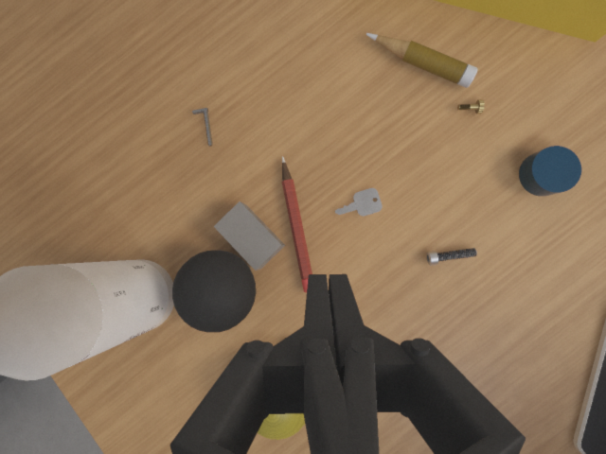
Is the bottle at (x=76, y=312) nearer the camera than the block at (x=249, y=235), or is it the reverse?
The bottle.
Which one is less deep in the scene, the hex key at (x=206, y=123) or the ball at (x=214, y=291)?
The ball.
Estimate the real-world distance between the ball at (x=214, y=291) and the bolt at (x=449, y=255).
About 19.6 cm.
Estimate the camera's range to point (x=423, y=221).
About 33.7 cm.
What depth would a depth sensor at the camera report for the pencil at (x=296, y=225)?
About 33.5 cm.
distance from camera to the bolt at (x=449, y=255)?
About 32.5 cm.
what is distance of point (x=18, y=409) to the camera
About 113.6 cm.
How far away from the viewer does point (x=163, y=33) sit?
About 36.5 cm.
